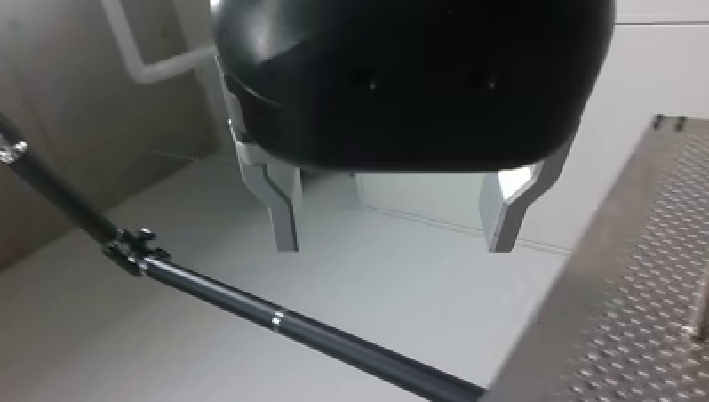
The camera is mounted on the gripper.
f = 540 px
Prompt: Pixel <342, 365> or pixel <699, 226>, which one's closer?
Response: pixel <699, 226>

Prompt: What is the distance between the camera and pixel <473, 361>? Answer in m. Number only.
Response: 1.35

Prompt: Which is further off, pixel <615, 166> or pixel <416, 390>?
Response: pixel <615, 166>

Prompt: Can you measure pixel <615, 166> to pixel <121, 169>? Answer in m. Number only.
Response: 2.07

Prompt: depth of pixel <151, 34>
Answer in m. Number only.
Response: 2.42

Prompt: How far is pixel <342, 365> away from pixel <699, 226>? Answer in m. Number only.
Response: 1.01

